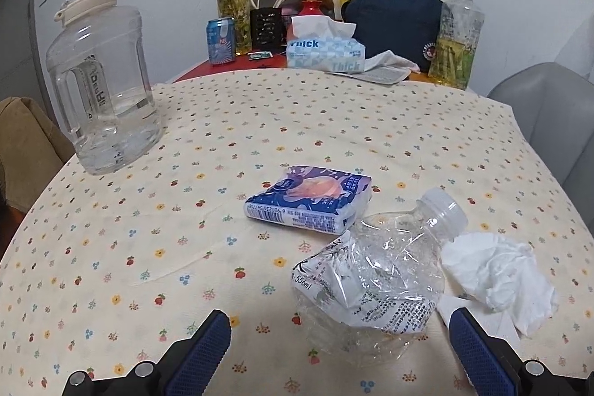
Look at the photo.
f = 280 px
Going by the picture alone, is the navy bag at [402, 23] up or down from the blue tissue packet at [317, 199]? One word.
Up
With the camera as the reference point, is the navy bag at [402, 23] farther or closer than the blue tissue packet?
Farther
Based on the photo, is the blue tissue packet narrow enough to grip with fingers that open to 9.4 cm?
Yes
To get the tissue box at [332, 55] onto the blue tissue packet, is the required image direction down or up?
Down
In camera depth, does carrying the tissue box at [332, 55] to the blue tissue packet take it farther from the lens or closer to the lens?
Closer
